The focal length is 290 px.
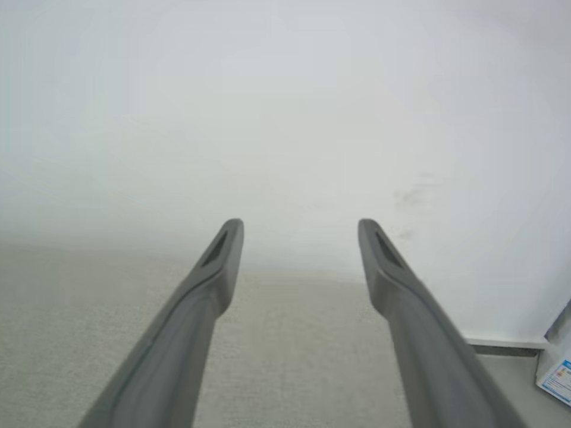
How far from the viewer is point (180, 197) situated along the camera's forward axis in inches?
24.83

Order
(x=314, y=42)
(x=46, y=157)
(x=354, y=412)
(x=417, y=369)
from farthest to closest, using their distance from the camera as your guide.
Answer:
1. (x=46, y=157)
2. (x=314, y=42)
3. (x=354, y=412)
4. (x=417, y=369)

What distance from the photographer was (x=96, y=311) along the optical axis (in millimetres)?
367

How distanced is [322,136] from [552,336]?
85.3 cm

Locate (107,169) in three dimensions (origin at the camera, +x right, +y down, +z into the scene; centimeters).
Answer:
(-36.6, -9.2, 61.0)

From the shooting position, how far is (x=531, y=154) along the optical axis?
55.7 centimetres

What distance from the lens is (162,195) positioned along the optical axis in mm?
630

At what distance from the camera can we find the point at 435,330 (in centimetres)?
6.7

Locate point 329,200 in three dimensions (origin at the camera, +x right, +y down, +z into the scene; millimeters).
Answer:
(94, -30, 622)

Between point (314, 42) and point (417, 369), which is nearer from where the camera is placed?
point (417, 369)

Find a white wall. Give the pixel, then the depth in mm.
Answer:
[299, 90], 528 mm

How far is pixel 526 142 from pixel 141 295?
0.733 meters

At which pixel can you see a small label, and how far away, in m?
[567, 381], 0.639 m

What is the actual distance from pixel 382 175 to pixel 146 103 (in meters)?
0.480

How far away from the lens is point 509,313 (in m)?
0.747

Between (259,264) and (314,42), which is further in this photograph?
(259,264)

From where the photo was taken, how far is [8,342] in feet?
1.024

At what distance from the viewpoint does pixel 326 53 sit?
0.498m

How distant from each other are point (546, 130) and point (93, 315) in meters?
0.818
